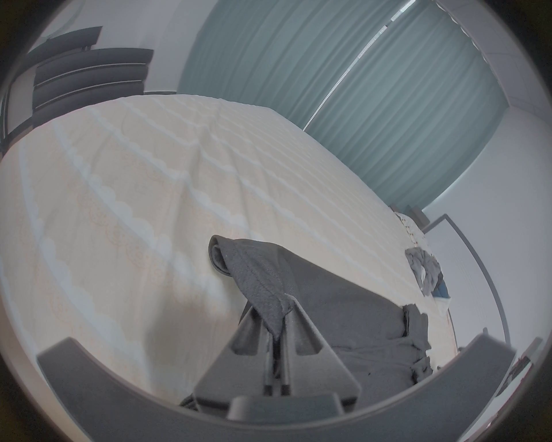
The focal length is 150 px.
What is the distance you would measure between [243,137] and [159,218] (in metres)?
0.294

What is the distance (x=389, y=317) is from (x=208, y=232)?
32.0 centimetres

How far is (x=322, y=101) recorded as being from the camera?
1083mm

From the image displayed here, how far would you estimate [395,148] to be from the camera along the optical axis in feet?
3.680

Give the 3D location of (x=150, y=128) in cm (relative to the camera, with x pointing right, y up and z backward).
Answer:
(-20.3, 15.1, -17.1)

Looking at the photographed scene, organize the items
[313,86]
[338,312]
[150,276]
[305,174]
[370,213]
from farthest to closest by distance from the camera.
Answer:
[313,86]
[370,213]
[305,174]
[338,312]
[150,276]

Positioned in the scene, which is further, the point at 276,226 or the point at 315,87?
the point at 315,87

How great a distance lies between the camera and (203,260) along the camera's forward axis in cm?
11.7

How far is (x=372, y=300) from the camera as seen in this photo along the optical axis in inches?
7.92

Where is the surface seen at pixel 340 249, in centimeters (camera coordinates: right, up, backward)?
(11.7, -5.0, -25.3)

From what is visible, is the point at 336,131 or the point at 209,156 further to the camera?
the point at 336,131

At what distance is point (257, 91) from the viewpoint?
116.8cm

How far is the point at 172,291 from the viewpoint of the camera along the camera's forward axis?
88 mm

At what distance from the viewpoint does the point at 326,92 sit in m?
1.029

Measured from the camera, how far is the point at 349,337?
0.144 m

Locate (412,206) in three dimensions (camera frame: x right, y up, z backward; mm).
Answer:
(1680, 186, -1426)

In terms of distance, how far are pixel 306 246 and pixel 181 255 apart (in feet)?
0.511

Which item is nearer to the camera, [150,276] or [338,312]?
[150,276]

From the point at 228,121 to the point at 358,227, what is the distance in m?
0.457

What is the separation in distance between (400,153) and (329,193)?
1446 mm

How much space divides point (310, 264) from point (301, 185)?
0.193m

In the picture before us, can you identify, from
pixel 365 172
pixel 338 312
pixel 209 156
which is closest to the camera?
pixel 338 312

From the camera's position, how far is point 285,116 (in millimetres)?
1256
